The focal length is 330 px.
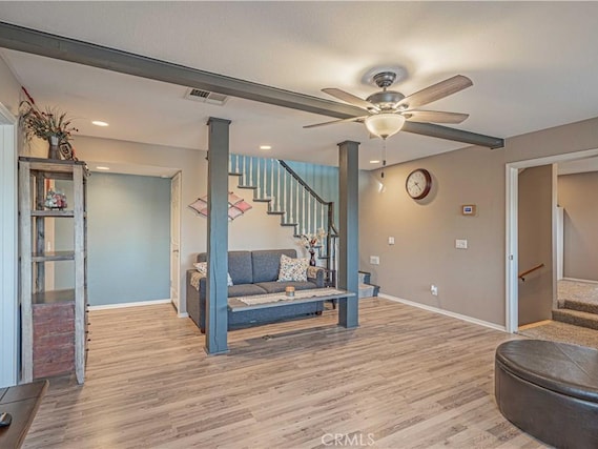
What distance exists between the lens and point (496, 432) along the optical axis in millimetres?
2217

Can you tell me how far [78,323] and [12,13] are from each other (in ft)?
7.39

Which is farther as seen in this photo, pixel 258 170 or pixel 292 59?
pixel 258 170

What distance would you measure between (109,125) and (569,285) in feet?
27.1

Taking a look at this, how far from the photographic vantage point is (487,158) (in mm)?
4672

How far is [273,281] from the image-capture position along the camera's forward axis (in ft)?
17.3

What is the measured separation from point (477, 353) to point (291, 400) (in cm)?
224

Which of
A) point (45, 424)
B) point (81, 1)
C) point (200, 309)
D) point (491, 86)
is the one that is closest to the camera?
point (81, 1)

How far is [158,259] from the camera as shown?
5.59 metres

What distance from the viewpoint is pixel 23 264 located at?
2.55 meters

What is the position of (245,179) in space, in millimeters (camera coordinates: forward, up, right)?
(5600, 777, -921)

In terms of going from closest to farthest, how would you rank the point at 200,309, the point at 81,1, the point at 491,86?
the point at 81,1, the point at 491,86, the point at 200,309

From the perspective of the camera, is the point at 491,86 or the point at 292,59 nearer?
the point at 292,59

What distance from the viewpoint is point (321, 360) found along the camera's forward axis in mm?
3363

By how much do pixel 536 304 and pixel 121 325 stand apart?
6059mm

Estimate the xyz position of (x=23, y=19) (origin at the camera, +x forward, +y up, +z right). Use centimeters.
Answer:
(188, 119, -160)

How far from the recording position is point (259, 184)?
574cm

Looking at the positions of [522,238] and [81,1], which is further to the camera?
[522,238]

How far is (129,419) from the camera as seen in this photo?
90.9 inches

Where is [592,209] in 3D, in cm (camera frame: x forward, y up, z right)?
(684, 30, 606)

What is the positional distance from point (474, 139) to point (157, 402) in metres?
4.49

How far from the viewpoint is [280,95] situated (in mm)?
2840

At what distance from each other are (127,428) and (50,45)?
8.31ft
